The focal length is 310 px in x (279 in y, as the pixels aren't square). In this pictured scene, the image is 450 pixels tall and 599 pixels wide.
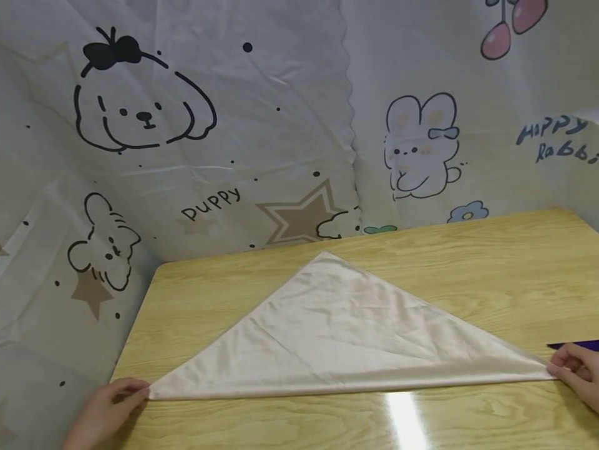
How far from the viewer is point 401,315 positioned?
57.9 centimetres

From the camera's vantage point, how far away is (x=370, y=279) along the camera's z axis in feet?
2.141

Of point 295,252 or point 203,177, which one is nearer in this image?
point 203,177

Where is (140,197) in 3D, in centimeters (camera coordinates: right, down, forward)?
(-33.2, -6.3, 64.4)

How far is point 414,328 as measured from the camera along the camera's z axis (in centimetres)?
55.6

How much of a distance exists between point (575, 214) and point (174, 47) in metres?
0.865

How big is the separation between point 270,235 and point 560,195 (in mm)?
652

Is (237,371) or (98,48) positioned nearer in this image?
(98,48)

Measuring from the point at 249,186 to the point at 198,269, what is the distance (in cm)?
28.9

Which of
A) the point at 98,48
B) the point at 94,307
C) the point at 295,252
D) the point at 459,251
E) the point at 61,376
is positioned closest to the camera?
the point at 98,48

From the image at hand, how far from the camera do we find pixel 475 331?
53.1 cm

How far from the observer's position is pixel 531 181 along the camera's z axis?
0.658 meters

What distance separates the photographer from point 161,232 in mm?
720

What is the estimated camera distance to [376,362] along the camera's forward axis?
51.9 centimetres

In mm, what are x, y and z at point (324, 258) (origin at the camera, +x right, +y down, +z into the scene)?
(58, 85, 720)

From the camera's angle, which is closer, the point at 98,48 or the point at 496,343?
the point at 98,48

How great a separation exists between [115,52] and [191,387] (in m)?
0.593

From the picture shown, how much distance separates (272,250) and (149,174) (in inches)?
13.33

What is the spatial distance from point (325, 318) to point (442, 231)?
0.360 metres

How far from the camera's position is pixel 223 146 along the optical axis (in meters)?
0.557

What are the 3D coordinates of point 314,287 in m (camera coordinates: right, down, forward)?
(0.031, 0.148, 0.660)

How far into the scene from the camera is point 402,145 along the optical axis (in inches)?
23.88

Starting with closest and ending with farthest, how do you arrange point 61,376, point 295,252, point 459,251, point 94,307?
point 61,376 → point 94,307 → point 459,251 → point 295,252
